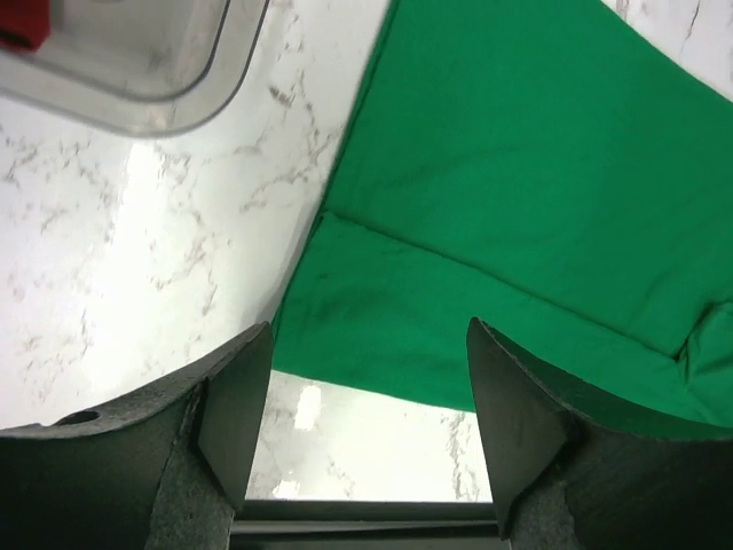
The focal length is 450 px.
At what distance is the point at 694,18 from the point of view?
357 mm

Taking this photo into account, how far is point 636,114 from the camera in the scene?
358 millimetres

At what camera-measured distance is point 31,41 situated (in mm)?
212

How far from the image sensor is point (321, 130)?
0.28 m

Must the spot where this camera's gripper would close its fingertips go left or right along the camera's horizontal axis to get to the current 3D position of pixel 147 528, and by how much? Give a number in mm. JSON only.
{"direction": "left", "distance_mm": 34}

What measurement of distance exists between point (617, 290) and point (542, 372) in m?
0.35

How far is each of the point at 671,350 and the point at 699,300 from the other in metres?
0.05

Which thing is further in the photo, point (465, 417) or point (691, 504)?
point (465, 417)

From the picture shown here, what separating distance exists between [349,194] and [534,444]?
23.3cm

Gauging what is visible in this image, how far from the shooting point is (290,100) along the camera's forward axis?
274mm

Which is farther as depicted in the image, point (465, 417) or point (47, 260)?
point (465, 417)

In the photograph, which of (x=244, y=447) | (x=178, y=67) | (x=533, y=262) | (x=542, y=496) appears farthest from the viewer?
(x=533, y=262)

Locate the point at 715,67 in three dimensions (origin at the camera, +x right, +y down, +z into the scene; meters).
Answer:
(0.289, -0.177, 0.375)

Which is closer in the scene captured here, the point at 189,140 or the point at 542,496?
the point at 542,496

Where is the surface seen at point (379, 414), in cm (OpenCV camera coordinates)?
(0.5, 10.7, 35.0)

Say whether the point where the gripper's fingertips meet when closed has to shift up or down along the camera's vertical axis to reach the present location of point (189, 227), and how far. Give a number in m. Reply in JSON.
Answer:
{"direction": "up", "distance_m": 0.049}

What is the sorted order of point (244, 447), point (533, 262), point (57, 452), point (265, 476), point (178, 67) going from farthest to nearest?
1. point (533, 262)
2. point (265, 476)
3. point (178, 67)
4. point (244, 447)
5. point (57, 452)

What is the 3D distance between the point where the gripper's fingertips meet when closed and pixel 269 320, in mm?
169

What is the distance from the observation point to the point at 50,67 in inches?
9.15

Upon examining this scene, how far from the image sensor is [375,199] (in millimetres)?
305

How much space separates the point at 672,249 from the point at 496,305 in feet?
0.61

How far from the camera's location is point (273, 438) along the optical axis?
325mm

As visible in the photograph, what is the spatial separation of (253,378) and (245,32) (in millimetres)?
219

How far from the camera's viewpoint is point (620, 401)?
84 mm

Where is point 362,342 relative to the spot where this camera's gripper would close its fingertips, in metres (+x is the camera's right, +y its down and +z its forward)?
(-0.006, 0.029, 0.179)

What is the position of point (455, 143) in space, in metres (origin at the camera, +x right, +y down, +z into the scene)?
(0.058, -0.093, 0.315)

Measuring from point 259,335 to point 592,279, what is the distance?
33.7cm
